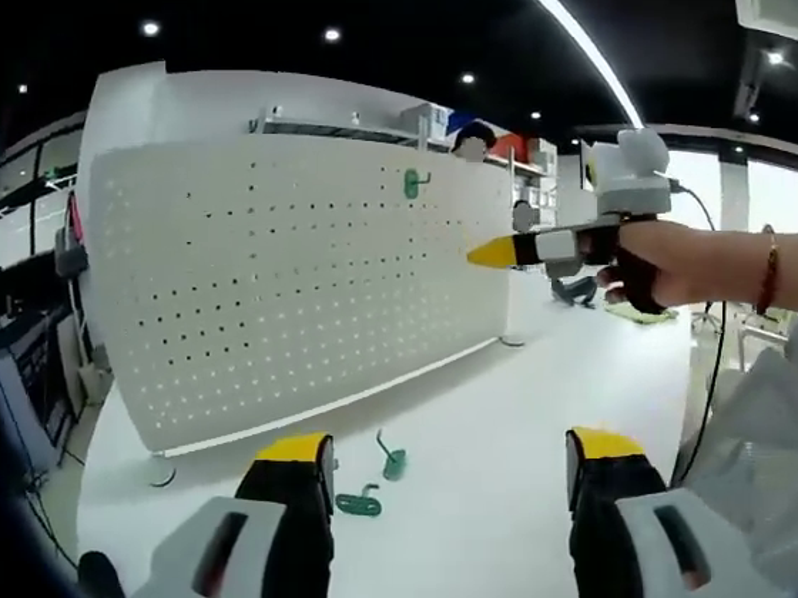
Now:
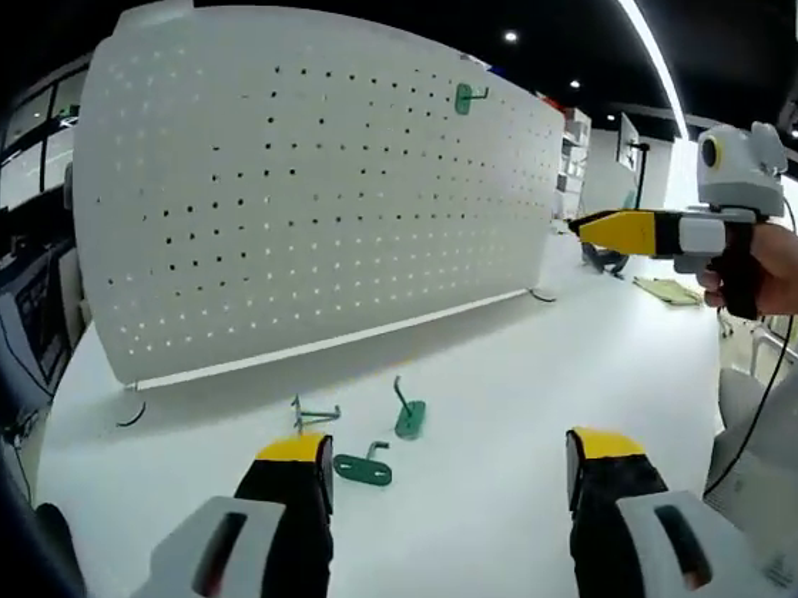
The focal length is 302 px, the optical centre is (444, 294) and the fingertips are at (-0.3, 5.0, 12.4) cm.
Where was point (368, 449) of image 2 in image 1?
[362, 490]
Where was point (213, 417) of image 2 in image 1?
[230, 478]
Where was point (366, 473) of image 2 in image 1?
[361, 507]
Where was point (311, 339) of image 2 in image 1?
[307, 407]
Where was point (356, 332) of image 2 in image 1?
[344, 398]
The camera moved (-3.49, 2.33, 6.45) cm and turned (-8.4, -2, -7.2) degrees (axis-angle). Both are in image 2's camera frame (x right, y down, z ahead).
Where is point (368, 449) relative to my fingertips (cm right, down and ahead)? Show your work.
In image 1: (362, 490)
Lens distortion: too large to triangulate
Depth ≈ 22.0 cm
Right of the camera ≈ -6.2 cm
Down from the camera ≈ 12.7 cm
Offset = (right, down, depth) - fingertips = (-6.2, 12.7, 22.0) - (-0.3, 5.0, 12.4) = (-5.9, 7.7, 9.6) cm
Between the fingers? no
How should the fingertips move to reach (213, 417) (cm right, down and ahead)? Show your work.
In image 1: (230, 478)
Lens distortion: too large to triangulate
Depth ≈ 20.2 cm
Right of the camera ≈ -21.5 cm
Down from the camera ≈ 11.5 cm
Offset = (right, down, depth) - fingertips = (-21.5, 11.5, 20.2) - (-0.3, 5.0, 12.4) = (-21.2, 6.5, 7.8) cm
Between the fingers? no
